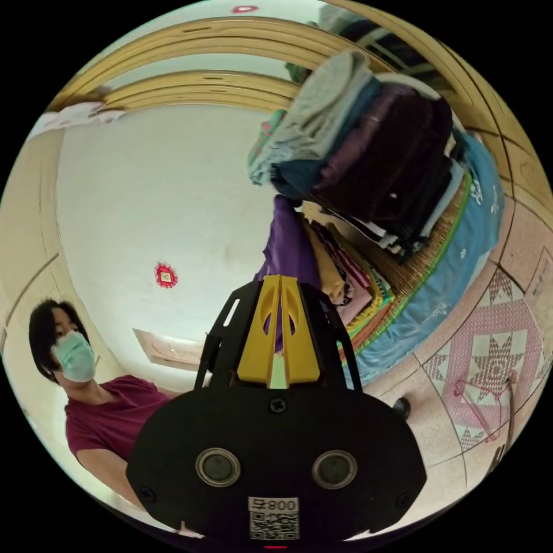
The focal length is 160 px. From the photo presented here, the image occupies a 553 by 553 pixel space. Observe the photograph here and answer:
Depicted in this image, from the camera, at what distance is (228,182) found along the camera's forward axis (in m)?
0.990

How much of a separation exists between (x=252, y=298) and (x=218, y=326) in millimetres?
26

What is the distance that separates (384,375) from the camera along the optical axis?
2.525 ft

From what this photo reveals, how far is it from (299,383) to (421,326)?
47.9cm

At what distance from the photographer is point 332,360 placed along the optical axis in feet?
0.212

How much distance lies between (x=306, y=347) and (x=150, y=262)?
5.381 ft

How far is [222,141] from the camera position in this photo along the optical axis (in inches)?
31.95

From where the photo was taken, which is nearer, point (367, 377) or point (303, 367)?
point (303, 367)

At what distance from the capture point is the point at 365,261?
40.5cm

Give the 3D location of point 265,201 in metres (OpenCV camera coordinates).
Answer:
(-0.106, -0.584, 1.117)

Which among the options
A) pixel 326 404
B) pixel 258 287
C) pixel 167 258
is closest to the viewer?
pixel 326 404

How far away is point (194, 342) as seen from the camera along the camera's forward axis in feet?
6.565

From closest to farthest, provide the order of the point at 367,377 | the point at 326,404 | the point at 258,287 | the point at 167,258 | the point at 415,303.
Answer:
the point at 326,404
the point at 258,287
the point at 415,303
the point at 367,377
the point at 167,258

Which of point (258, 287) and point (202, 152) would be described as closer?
point (258, 287)

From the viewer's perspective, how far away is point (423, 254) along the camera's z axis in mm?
261

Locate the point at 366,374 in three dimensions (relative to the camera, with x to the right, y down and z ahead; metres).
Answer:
(0.338, 0.365, 0.520)

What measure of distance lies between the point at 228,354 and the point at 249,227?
4.073 ft

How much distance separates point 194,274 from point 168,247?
329 millimetres

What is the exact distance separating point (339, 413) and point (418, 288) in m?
0.363

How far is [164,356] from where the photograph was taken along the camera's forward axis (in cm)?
219.6

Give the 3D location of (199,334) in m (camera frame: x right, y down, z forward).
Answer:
(-1.002, 0.669, 1.814)

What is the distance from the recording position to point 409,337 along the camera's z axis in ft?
1.215

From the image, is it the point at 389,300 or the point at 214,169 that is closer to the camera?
the point at 389,300
